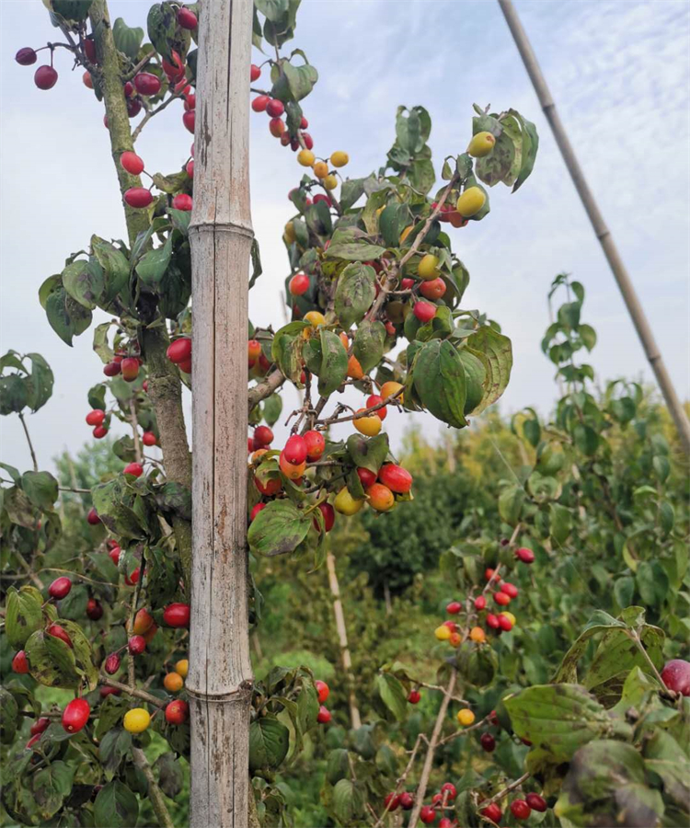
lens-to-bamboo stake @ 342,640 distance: 8.1 feet
